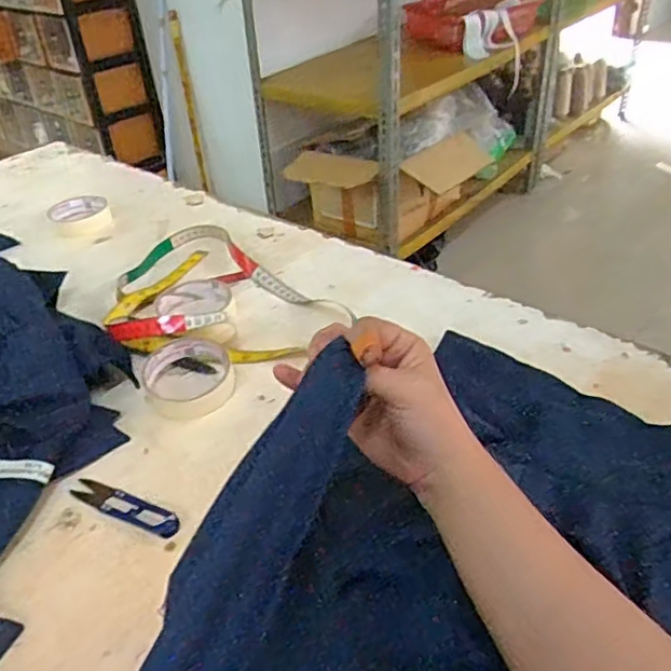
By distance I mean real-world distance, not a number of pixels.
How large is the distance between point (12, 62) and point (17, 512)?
7.421 feet

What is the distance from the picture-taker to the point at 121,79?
6.975ft

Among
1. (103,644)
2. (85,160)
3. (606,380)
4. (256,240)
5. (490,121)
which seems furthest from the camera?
(490,121)

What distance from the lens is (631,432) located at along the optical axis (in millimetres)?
505

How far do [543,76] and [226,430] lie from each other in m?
2.235

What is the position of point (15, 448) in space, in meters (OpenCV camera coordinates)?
(-0.263, 0.093, 0.522)

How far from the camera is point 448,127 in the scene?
1964 millimetres

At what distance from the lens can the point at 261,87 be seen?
186.9 cm

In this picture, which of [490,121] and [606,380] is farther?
[490,121]

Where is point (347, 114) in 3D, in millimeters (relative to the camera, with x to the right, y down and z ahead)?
(34, -597, 1721)

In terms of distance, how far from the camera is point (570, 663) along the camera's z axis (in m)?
0.318

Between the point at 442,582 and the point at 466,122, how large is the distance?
73.66 inches

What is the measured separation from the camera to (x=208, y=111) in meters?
2.068

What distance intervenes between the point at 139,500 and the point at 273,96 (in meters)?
1.598

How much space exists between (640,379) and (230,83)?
5.599 ft

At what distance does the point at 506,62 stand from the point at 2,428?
6.207 feet

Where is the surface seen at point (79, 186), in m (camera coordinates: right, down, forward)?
(-0.406, -0.237, 1.007)

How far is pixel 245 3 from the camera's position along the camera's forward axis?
1.749 m

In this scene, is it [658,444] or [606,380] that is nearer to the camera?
[658,444]

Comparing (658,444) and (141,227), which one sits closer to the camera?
(658,444)

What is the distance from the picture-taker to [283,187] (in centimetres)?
200.5

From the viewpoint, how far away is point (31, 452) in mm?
525

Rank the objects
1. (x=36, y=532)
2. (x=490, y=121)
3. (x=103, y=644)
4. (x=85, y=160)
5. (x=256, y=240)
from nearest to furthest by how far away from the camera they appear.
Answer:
1. (x=103, y=644)
2. (x=36, y=532)
3. (x=256, y=240)
4. (x=85, y=160)
5. (x=490, y=121)
